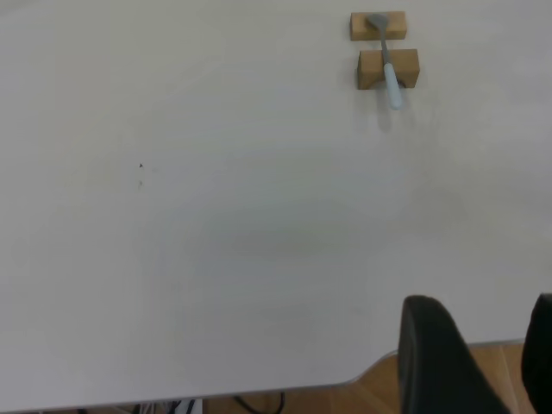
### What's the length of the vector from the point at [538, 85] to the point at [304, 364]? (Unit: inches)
15.2 in

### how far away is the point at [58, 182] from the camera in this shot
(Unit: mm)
538 mm

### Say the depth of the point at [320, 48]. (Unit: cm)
60.3 cm

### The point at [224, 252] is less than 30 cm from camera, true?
no

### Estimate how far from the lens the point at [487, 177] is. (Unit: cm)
52.3 cm

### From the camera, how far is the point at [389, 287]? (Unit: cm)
47.8 cm

